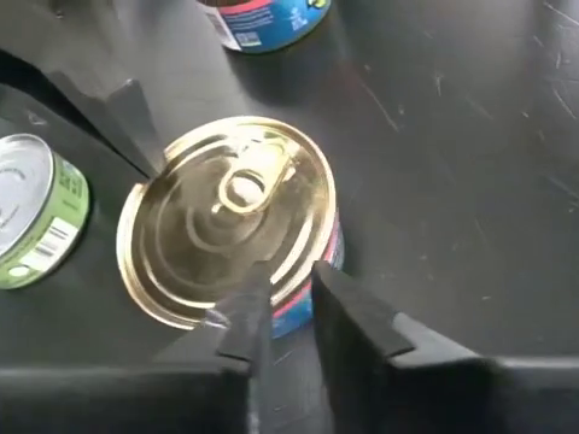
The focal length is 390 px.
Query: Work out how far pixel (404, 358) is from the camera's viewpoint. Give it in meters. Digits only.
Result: 0.059
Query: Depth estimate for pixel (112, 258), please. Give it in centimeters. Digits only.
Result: 20.3
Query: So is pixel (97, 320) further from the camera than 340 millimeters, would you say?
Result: no
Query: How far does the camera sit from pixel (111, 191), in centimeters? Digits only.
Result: 22.6
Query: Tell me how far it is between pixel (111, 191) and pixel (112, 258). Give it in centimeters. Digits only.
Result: 4.5
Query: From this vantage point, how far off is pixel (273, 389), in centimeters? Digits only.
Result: 15.2
